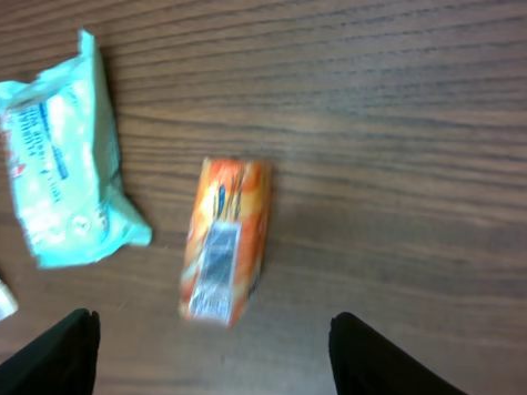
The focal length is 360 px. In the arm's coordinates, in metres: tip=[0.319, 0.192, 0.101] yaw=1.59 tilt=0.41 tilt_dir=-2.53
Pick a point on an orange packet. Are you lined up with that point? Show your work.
Orange packet: pixel (231, 209)
Where the gripper would land: (261, 259)
Error right in the picture ≈ -0.012 m
Error up in the picture ≈ 0.025 m
Picture right, in the arm's axes = (cos(yaw), sin(yaw)) = (cos(1.59), sin(1.59)) = (-0.019, 1.000)
Picture up, in the arm's axes = (-sin(yaw), cos(yaw)) = (-1.000, -0.019)
Move = error right × picture right + error up × picture up = -0.012 × (-0.019, 1.000) + 0.025 × (-1.000, -0.019) = (-0.025, -0.012) m
Goal = tip + move = (0.319, 0.192) + (-0.025, -0.012) = (0.294, 0.180) m
Distance to move = √((-0.025)² + (-0.012)²) = 0.028 m
Lined up (within 0.02 m)? 0.028 ≥ 0.02, so no
